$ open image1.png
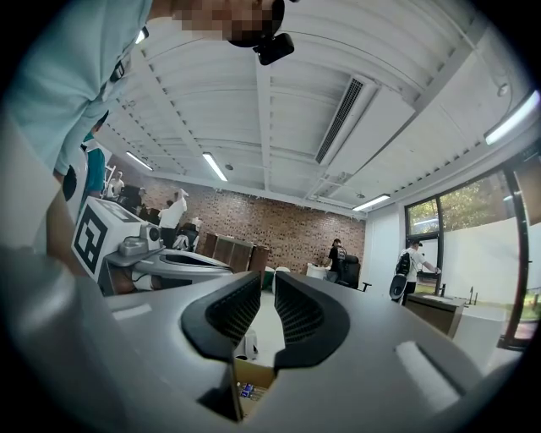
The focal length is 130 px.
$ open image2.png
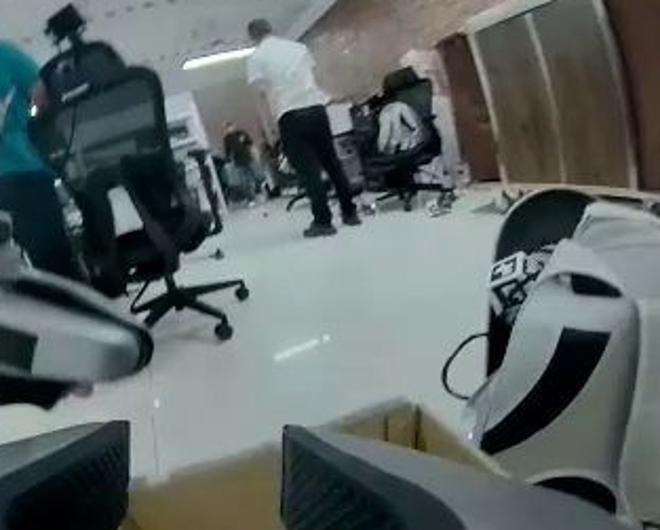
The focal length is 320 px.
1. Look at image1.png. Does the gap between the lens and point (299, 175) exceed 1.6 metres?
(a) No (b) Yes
b
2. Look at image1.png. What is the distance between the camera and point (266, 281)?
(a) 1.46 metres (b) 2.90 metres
b
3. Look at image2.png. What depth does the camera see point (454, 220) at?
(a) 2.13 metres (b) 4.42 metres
a
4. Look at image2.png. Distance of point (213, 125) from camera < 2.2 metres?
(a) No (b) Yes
a
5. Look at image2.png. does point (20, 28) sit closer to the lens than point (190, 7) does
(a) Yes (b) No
a
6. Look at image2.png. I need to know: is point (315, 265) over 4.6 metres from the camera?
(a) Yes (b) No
b
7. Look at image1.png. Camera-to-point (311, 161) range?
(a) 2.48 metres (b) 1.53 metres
a
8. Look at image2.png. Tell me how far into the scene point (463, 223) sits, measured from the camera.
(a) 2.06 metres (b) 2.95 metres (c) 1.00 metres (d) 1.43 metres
a
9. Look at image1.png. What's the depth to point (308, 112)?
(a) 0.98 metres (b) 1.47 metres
b
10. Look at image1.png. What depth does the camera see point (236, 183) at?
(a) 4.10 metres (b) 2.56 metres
a
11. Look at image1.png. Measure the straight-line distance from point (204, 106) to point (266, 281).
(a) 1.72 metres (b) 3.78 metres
b
